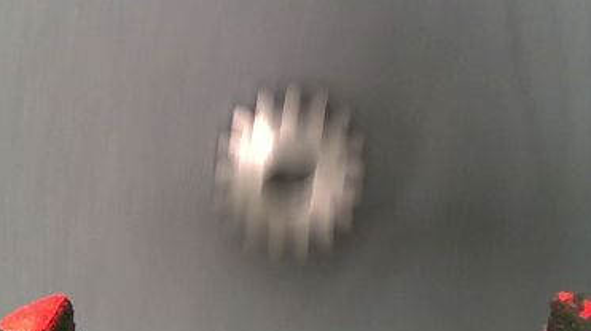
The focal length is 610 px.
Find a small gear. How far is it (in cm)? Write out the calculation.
Position in the image: (290, 159)
Opposite edges: (280, 254), (298, 90)
Span in pixels = √((298 - 280)² + (254 - 90)²) = 165 px
Actual span ≈ 5.9 cm
Depth = focal length · actual span / span in pixels = 610 · 5.9 / 165 = 21.8 cm
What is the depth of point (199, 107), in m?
0.204
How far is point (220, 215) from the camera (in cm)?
21.3
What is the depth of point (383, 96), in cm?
20.8
